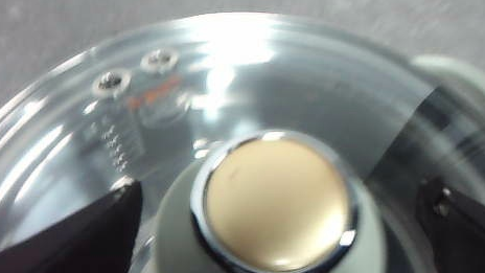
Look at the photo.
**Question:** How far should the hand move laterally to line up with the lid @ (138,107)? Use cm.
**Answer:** 6.5 left

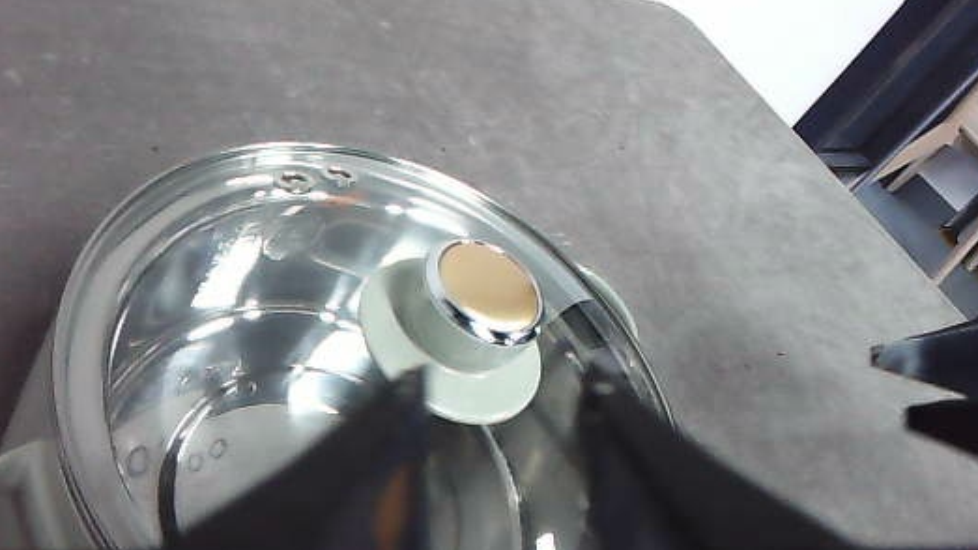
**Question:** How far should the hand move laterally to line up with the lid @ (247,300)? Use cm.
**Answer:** 10.7 left

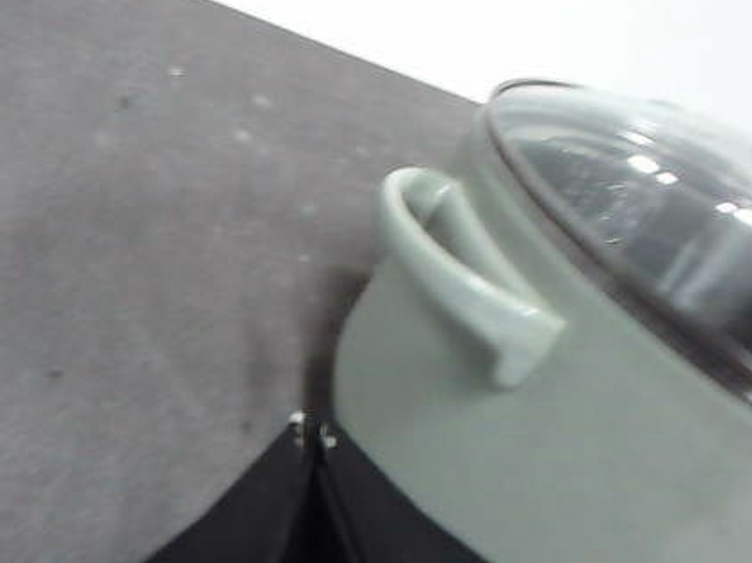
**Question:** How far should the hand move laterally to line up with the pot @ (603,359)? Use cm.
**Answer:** 7.5 right

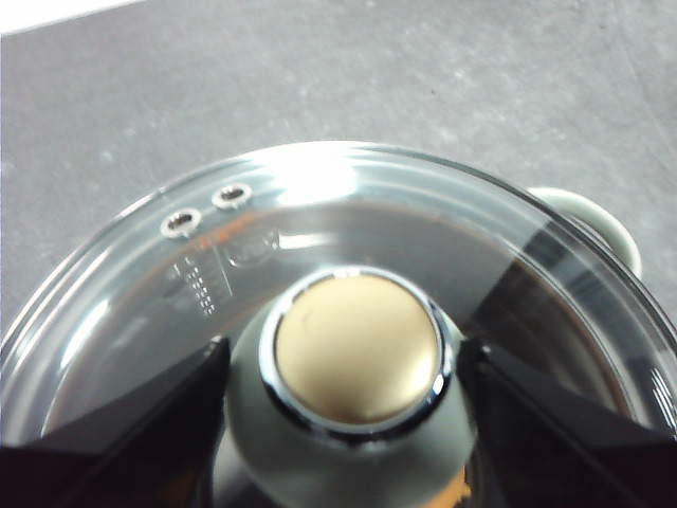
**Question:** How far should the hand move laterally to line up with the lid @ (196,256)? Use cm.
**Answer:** 6.3 left

